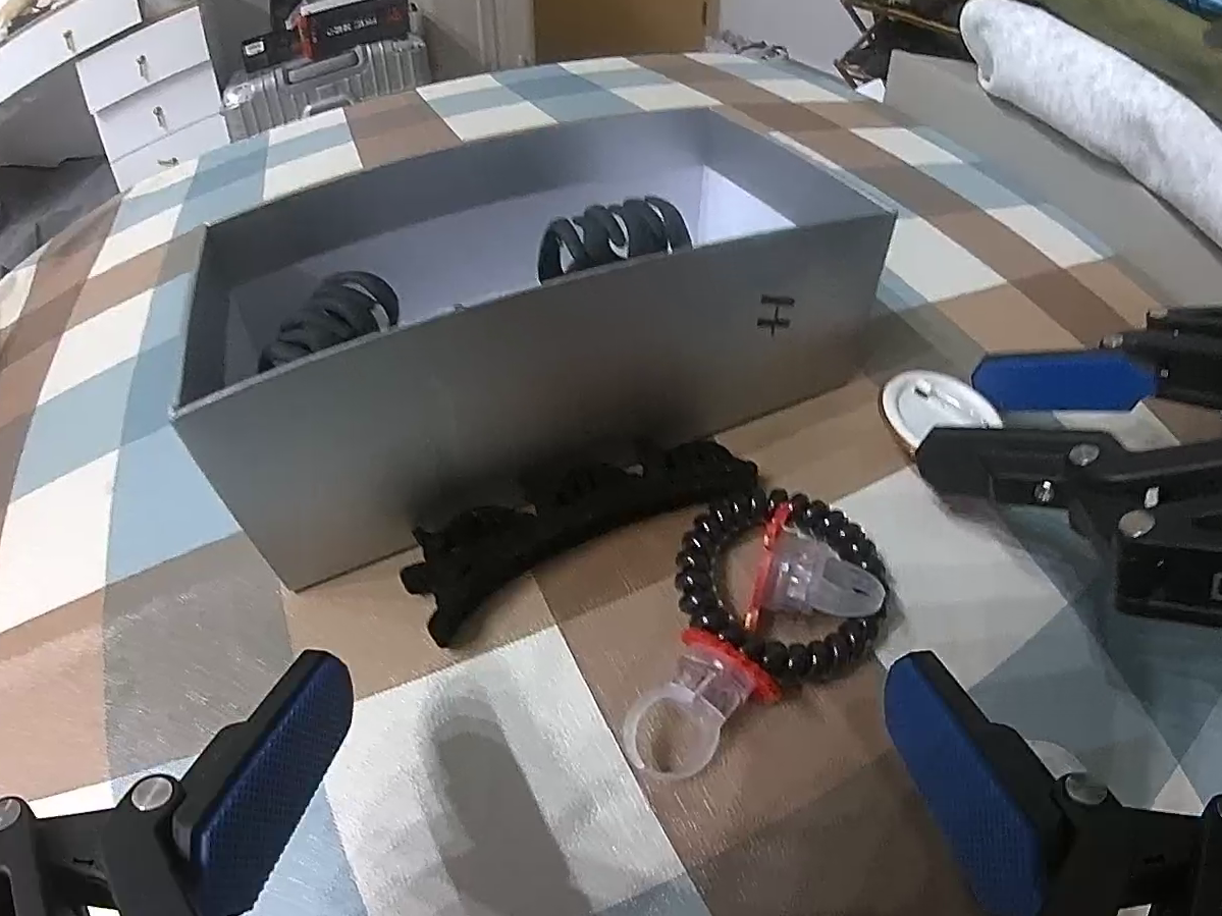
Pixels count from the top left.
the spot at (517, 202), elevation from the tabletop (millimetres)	38
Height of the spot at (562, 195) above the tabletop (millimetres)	37
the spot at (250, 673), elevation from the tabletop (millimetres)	0
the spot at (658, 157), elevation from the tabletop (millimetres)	45
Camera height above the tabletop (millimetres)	133
